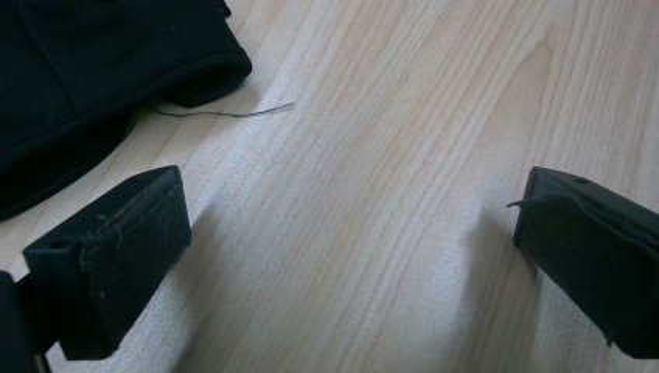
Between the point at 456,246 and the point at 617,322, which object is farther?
the point at 456,246

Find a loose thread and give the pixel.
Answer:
[224,114]

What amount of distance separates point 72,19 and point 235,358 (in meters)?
0.12

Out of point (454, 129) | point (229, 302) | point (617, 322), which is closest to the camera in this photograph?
point (617, 322)

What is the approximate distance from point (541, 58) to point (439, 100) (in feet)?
0.14

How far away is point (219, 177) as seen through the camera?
3.99 inches

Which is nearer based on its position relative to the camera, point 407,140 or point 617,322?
point 617,322

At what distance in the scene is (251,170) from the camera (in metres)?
0.10

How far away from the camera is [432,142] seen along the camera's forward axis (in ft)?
0.35

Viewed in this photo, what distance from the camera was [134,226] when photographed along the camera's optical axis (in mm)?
63

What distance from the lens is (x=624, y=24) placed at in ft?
0.42

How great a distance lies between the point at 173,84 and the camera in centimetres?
9.6

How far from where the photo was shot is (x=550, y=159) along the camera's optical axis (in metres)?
0.10

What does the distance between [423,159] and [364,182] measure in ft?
0.07

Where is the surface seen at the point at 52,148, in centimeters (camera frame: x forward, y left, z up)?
(9.2, 7.7, 1.1)

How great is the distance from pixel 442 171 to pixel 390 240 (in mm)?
27

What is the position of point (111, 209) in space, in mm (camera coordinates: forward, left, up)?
(62, 41, -4)

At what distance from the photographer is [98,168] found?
102 mm
